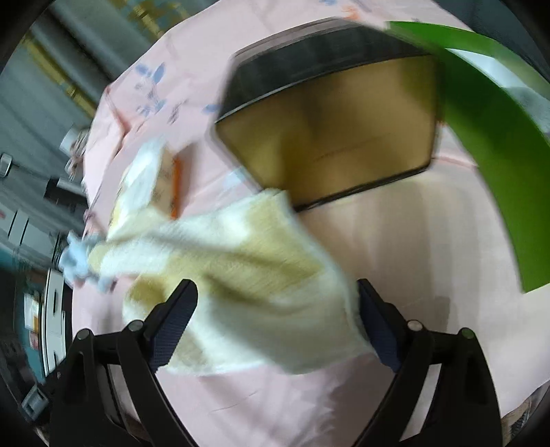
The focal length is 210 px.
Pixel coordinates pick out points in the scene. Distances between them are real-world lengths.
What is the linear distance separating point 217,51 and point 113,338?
56.5 cm

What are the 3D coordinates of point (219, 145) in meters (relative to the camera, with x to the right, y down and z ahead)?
(-0.028, -0.040, 0.098)

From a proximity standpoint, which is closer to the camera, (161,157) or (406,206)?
(406,206)

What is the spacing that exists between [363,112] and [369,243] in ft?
0.250

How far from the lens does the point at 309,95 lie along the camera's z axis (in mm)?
78

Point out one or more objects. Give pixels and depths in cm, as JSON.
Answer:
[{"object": "cream towel", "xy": [237, 275], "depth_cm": 12.7}]

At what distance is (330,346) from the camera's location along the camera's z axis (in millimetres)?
96

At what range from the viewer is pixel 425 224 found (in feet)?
0.354

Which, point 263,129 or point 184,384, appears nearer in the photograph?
point 263,129

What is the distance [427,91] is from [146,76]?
652 millimetres

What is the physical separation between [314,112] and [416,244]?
0.094m

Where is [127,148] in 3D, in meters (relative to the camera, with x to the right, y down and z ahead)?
(-0.406, -0.210, 0.442)

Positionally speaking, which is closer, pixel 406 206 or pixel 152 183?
pixel 406 206

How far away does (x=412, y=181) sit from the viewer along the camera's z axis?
0.402 feet

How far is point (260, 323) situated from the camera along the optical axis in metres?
0.115

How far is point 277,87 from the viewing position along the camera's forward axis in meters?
0.076

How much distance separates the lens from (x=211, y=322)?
119mm

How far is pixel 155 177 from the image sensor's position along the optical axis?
0.599 ft
